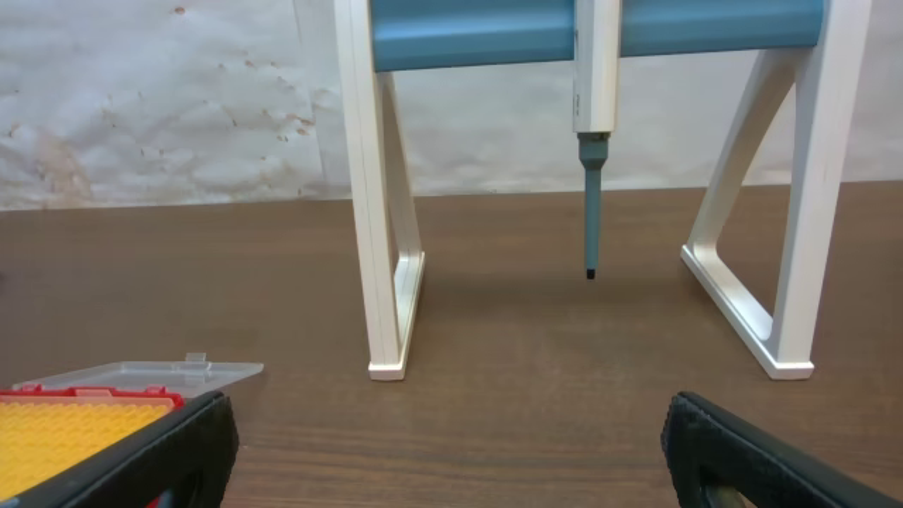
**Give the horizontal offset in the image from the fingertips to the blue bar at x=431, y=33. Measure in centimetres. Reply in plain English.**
1.5 cm to the left, more or less.

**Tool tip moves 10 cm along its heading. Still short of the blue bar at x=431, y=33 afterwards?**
yes

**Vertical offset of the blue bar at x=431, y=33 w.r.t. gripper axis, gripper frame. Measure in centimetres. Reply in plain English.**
Target offset 6.1 cm up.

